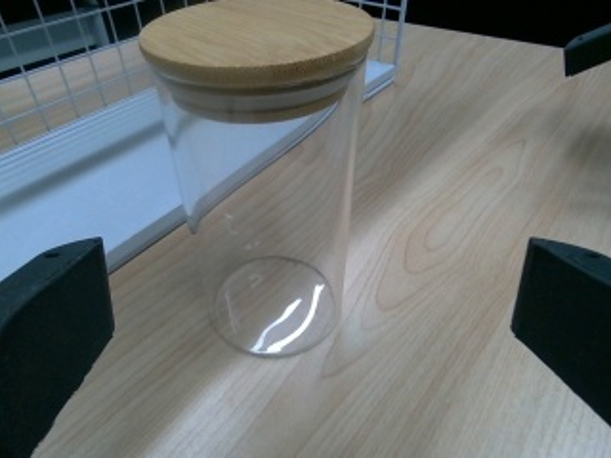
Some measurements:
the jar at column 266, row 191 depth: 4.9in
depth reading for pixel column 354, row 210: 10.1in
